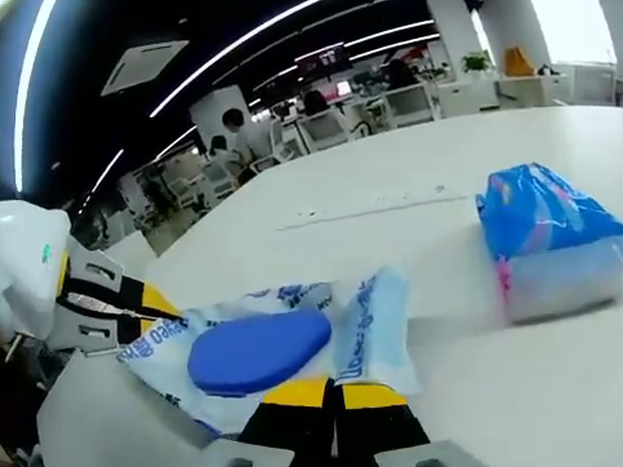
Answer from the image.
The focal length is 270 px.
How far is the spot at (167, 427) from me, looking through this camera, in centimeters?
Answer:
17.3
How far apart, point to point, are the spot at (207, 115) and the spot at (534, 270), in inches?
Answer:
190.9
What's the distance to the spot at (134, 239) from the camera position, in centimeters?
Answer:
169.6
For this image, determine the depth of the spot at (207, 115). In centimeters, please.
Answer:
408.7
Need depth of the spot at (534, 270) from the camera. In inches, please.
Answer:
4.7
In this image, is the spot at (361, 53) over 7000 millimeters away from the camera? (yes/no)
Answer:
no
